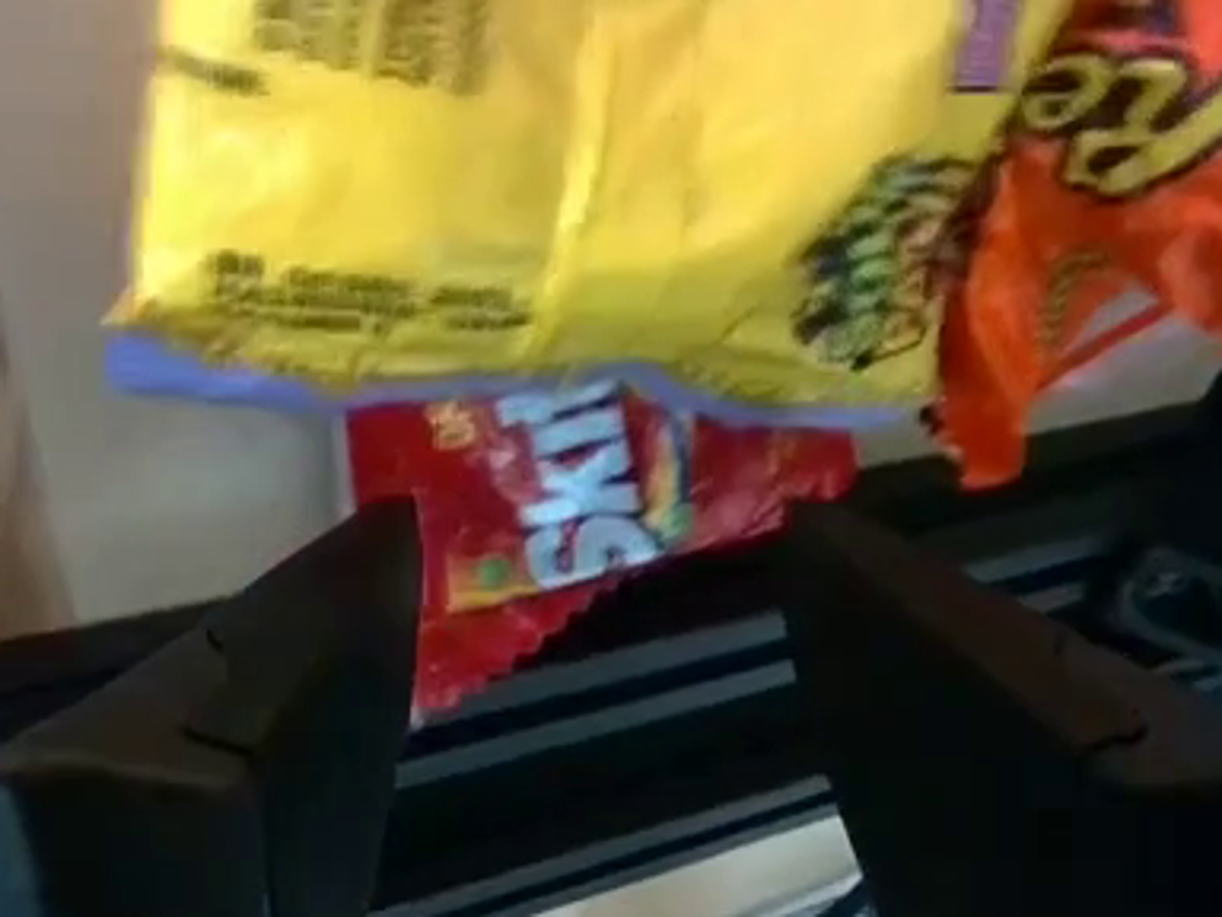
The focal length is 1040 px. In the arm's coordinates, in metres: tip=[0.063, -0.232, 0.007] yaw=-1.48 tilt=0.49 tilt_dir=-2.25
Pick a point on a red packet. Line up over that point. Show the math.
Red packet: at (593, 520)
Where the gripper would land: (585, 504)
Error right in the image ~ 0.002 m
Error up in the image ~ -0.003 m
Image right, in the arm's axes = (cos(yaw), sin(yaw)) = (cos(-1.48), sin(-1.48)) = (0.091, -0.996)
Image up, in the arm's axes = (-sin(yaw), cos(yaw)) = (0.996, 0.091)
Move = error right * image right + error up * image up = 0.002 * (0.091, -0.996) + (-0.003) * (0.996, 0.091) = (-0.003, -0.002) m
Goal = tip + move = (0.063, -0.232) + (-0.003, -0.002) = (0.060, -0.234) m
Length of the move = sqrt((-0.003)**2 + (-0.002)**2) = 0.004 m
Lined up already (within 0.02 m)? 0.004 < 0.02, so yes
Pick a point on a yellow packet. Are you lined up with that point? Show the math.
Yellow packet: at (577, 78)
Where the gripper would land: (585, 504)
Error right in the image ~ -0.004 m
Error up in the image ~ 0.053 m
Image right, in the arm's axes = (cos(yaw), sin(yaw)) = (cos(-1.48), sin(-1.48)) = (0.091, -0.996)
Image up, in the arm's axes = (-sin(yaw), cos(yaw)) = (0.996, 0.091)
Move = error right * image right + error up * image up = -0.004 * (0.091, -0.996) + 0.053 * (0.996, 0.091) = (0.052, 0.009) m
Goal = tip + move = (0.063, -0.232) + (0.052, 0.009) = (0.115, -0.223) m
Length of the move = sqrt(0.052**2 + 0.009**2) = 0.053 m
Lined up (within 0.02 m)? 0.053 >= 0.02, so no
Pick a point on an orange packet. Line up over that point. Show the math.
Orange packet: at (1198, 125)
Where the gripper would land: (585, 504)
Error right in the image ~ 0.052 m
Error up in the image ~ 0.042 m
Image right, in the arm's axes = (cos(yaw), sin(yaw)) = (cos(-1.48), sin(-1.48)) = (0.091, -0.996)
Image up, in the arm's axes = (-sin(yaw), cos(yaw)) = (0.996, 0.091)
Move = error right * image right + error up * image up = 0.052 * (0.091, -0.996) + 0.042 * (0.996, 0.091) = (0.047, -0.048) m
Goal = tip + move = (0.063, -0.232) + (0.047, -0.048) = (0.110, -0.280) m
Length of the move = sqrt(0.047**2 + (-0.048)**2) = 0.067 m
Lined up already (within 0.02 m)? 0.067 >= 0.02, so no
